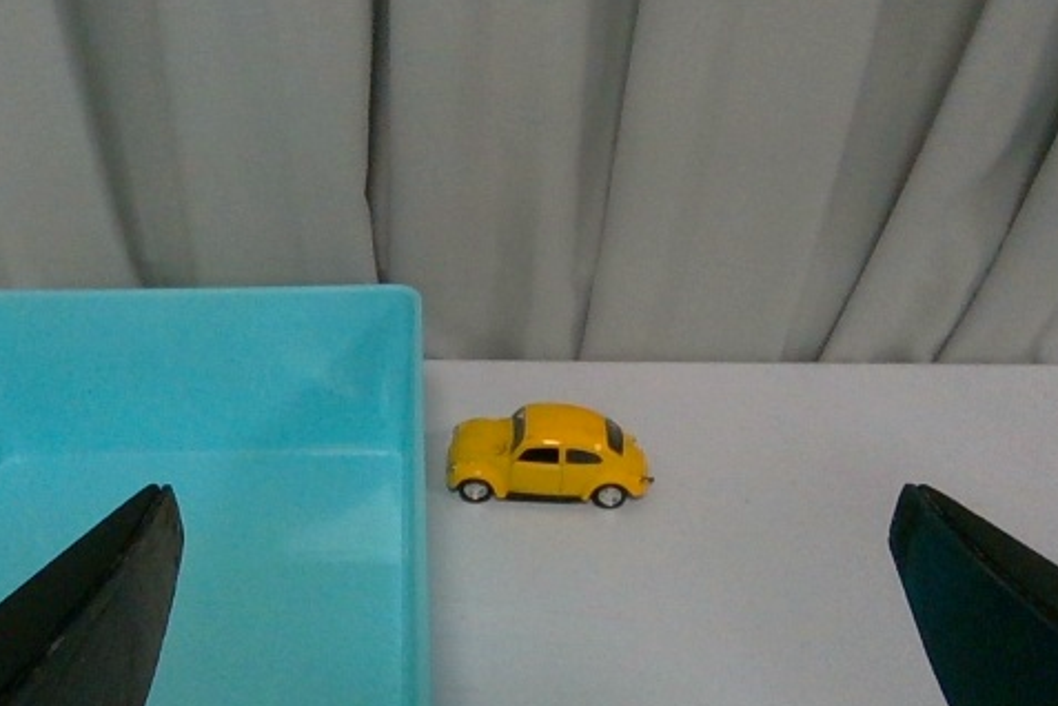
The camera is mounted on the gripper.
[request] To pick up the toy near [560, 449], how wide is it across? No need to be exact. Write numbers in words.
[reply] two inches
[request] Depth of the toy near [560, 449] from the viewer? No need to be exact. Write numbers in words.
[reply] seventeen inches
[request] depth of the turquoise bin
No need to be exact. Write numbers in words.
[reply] nineteen inches
[request] How much length does the toy near [560, 449] have? No need to be exact. Write numbers in words.
[reply] four inches
